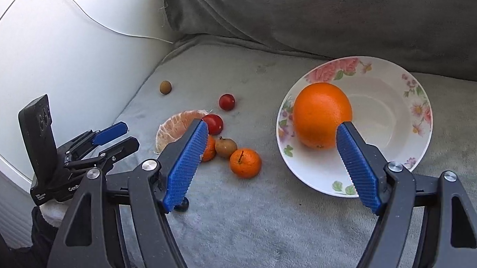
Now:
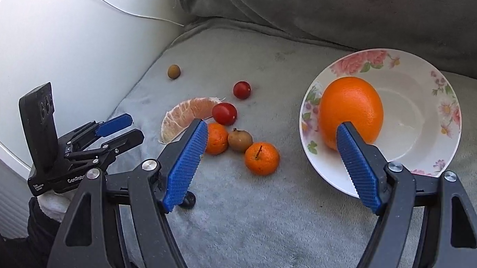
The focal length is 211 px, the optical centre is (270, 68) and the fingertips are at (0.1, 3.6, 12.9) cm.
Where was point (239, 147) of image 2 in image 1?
[224, 154]
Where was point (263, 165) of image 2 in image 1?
[245, 168]
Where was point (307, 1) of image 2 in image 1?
[282, 16]
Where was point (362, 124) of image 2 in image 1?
[330, 127]
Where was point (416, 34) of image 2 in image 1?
[388, 40]
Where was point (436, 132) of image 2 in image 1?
[408, 131]
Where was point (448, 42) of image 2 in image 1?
[419, 44]
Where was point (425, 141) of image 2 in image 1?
[397, 140]
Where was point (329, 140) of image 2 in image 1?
[305, 143]
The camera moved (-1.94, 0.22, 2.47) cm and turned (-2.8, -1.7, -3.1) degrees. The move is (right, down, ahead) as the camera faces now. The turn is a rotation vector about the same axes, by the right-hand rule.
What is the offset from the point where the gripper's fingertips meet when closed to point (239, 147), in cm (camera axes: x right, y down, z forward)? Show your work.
In image 1: (224, 154)
Lens distortion: too large to triangulate
Depth by eye ≈ 22.7 cm
Right of the camera ≈ -3.6 cm
Down from the camera ≈ 9.1 cm
From the fingertips = (right, down, depth) - fingertips = (-3.6, 9.1, 22.7) - (0.1, 3.6, 12.9) = (-3.7, 5.5, 9.8) cm
Would closing now pinch that exact spot? no
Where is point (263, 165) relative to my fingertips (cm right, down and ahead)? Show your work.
In image 1: (245, 168)
Lens distortion: too large to triangulate
Depth by eye ≈ 19.6 cm
Right of the camera ≈ -0.7 cm
Down from the camera ≈ 9.8 cm
From the fingertips = (right, down, depth) - fingertips = (-0.7, 9.8, 19.6) - (0.1, 3.6, 12.9) = (-0.8, 6.2, 6.7) cm
Would closing now pinch that exact spot? no
